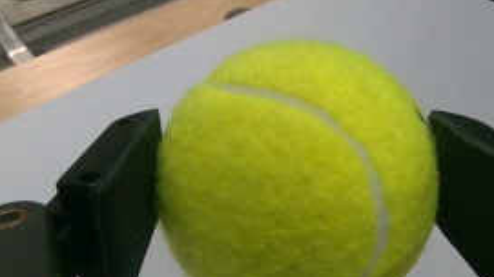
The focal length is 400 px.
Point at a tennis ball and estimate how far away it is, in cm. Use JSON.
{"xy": [298, 166], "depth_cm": 7.8}
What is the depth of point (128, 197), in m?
0.085
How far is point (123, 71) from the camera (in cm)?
37.9
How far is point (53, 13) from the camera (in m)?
1.580
